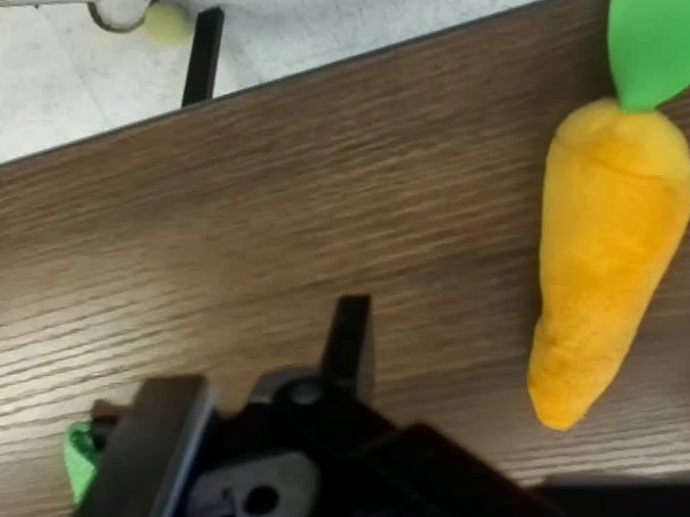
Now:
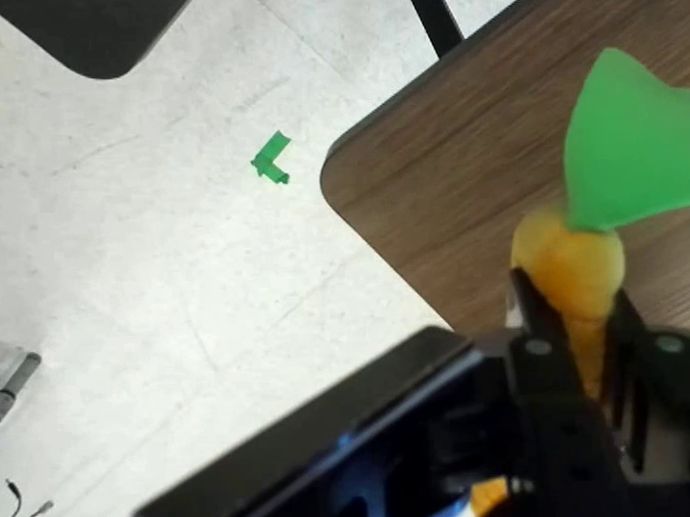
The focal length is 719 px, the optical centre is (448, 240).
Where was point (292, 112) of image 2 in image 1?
hidden
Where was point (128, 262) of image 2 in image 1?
out of view
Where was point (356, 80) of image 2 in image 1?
hidden
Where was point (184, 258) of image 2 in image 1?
out of view
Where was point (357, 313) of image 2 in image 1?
hidden
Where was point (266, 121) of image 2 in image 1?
hidden
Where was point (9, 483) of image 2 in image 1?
out of view
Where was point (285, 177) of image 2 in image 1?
hidden
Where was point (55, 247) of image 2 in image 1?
out of view
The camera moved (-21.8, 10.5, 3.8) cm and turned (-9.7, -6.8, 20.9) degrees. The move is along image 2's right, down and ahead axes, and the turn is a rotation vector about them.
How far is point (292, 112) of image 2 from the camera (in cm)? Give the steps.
Same point in image 1: hidden, so can't triangulate
Estimated depth ≈ 107.1 cm
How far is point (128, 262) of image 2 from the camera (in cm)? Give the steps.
Same point in image 1: out of view, so can't triangulate
Estimated depth ≈ 122.0 cm
